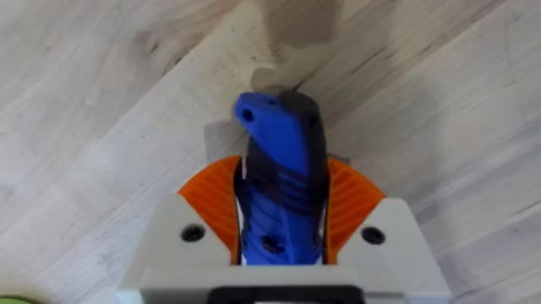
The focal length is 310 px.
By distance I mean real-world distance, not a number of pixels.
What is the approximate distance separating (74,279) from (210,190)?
0.220 meters

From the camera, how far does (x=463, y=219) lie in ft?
0.748

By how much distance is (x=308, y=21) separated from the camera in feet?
0.568

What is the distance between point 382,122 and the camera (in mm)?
197

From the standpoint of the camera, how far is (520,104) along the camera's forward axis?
7.44 inches

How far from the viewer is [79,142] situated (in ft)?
0.695

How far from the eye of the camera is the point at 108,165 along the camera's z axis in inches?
8.62

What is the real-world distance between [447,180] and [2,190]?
325 millimetres

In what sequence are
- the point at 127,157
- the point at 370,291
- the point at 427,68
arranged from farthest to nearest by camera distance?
1. the point at 127,157
2. the point at 427,68
3. the point at 370,291

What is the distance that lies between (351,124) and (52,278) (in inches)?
11.29

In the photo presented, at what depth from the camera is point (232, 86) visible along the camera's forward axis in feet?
0.626

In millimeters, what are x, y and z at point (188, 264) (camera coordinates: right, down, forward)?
(-27, 37, 98)

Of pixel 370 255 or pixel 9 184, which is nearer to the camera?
pixel 370 255

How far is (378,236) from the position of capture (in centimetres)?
11.5

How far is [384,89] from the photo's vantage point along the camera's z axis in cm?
18.8

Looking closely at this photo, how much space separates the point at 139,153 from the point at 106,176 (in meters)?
0.035

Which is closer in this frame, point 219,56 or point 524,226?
point 219,56

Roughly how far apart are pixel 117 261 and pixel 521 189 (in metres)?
0.314

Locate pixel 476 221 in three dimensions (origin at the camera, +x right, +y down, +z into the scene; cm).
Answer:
(14.9, 5.5, 22.8)

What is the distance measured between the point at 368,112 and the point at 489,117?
0.075 metres

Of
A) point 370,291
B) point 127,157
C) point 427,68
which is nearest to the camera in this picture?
point 370,291

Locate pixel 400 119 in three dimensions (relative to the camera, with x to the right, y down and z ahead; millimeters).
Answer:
(80, -18, 196)
